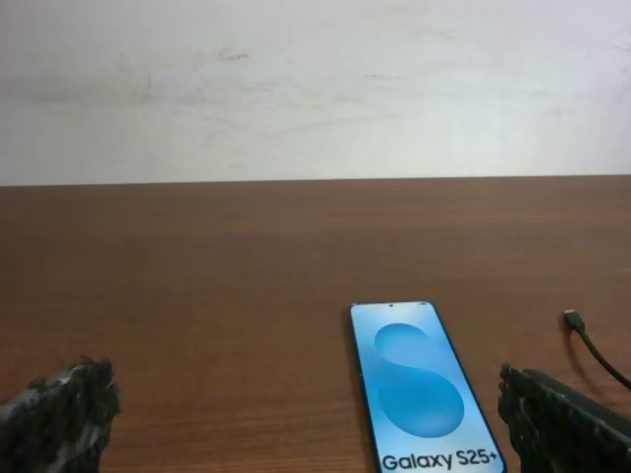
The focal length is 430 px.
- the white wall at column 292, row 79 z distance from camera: 0.562 m
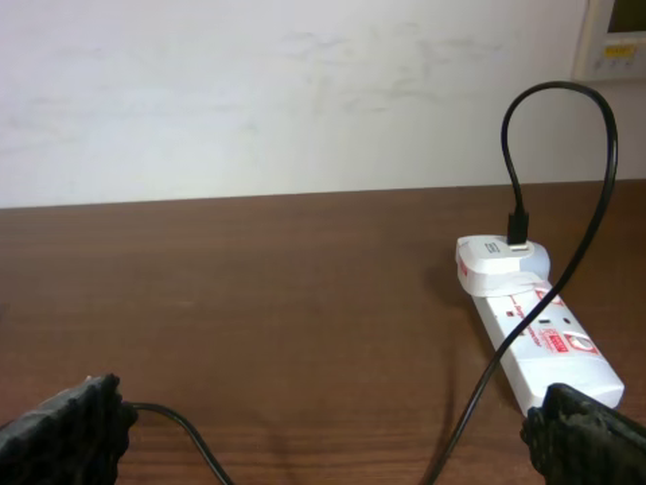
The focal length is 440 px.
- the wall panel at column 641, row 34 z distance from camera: 0.517 m
